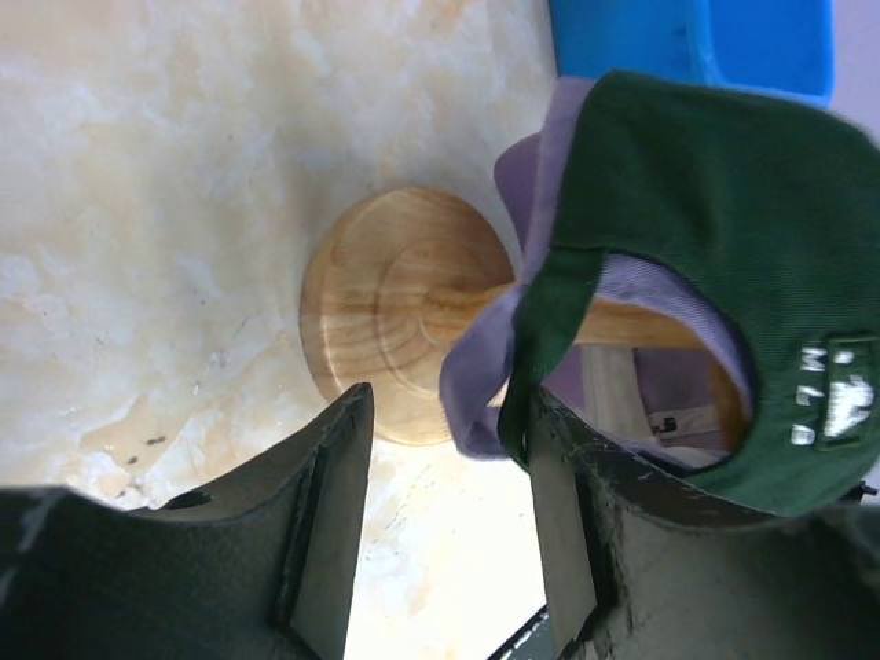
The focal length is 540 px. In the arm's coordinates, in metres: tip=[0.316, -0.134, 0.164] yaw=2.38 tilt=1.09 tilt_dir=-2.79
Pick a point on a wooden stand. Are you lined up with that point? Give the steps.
Wooden stand: at (410, 264)
Going straight down, the gripper lands at: (255, 381)
Offset right in the image ≈ 0.078 m
Offset up in the image ≈ 0.063 m
Image right, in the arm's axes = (cos(yaw), sin(yaw)) = (cos(2.38), sin(2.38)) = (-0.724, 0.690)
Image up, in the arm's axes = (-sin(yaw), cos(yaw)) = (-0.690, -0.724)
Move = offset right × image right + offset up × image up = 0.078 × (-0.724, 0.690) + 0.063 × (-0.690, -0.724) = (-0.100, 0.008) m
Goal = tip + move = (0.316, -0.134) + (-0.100, 0.008) = (0.216, -0.126) m
Distance to move = √((-0.100)² + 0.008²) = 0.100 m
Lined up (within 0.02 m)? 0.100 ≥ 0.02, so no
